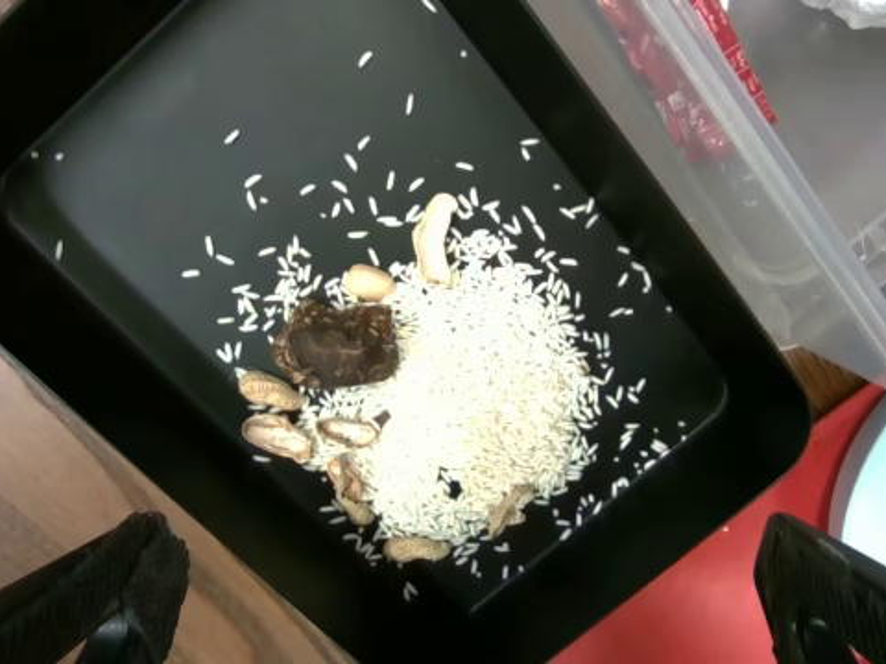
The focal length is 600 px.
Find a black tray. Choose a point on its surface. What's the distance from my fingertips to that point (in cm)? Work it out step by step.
Where the fingertips would meet: pixel (465, 545), depth ~ 9.5 cm
Black tray: pixel (98, 321), depth ~ 21.6 cm
Forward = object depth - fingertip depth = 21.6 - 9.5 = 12.1 cm
Right of the fingertips ~ -13.4 cm
Down from the fingertips ~ -3.8 cm
Straight-line distance = sqrt(forward**2 + right**2 + down**2) = sqrt(12.1**2 + (-13.4)**2 + (-3.8)**2) = 18.5 cm
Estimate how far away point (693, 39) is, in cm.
11.9
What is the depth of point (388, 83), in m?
0.209
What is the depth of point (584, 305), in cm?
23.4
